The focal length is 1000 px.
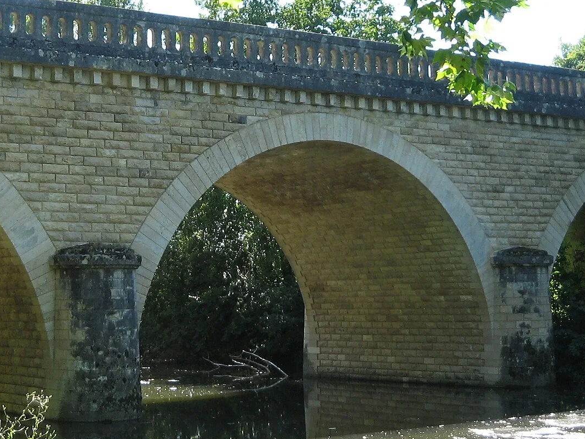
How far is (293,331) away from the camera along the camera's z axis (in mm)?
21964

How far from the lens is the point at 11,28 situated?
12.2 metres

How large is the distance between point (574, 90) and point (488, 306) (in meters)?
4.36

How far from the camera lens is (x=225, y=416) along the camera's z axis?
14357 millimetres

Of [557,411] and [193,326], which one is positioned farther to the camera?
[193,326]

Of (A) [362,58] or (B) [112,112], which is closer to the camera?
(B) [112,112]

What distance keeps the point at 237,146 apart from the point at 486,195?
501 centimetres

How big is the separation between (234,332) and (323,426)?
9.78 m

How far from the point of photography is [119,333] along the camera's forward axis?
12.3 m

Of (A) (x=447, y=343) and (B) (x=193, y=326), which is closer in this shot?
(A) (x=447, y=343)

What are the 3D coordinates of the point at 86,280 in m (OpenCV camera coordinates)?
(-2.55, 0.75, 12.19)

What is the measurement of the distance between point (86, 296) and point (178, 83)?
321 cm

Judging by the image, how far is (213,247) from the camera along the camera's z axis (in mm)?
24239

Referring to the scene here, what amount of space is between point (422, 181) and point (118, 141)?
5.35m

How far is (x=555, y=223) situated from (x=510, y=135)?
1.78 metres

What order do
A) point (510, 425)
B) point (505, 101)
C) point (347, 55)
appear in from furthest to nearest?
point (347, 55) → point (510, 425) → point (505, 101)

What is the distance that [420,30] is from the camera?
287 inches

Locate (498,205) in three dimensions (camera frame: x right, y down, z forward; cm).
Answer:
(344, -23, 1702)

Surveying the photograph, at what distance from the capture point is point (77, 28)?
12.6m

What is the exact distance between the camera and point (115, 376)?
40.3 ft

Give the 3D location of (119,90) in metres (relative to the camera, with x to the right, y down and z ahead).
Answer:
(-2.26, -1.68, 12.91)

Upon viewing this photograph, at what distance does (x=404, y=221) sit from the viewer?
17.2m

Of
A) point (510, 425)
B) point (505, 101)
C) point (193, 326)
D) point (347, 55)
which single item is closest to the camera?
point (505, 101)
